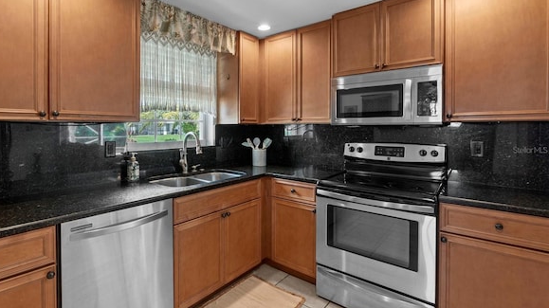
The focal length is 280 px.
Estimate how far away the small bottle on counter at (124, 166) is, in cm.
220.7
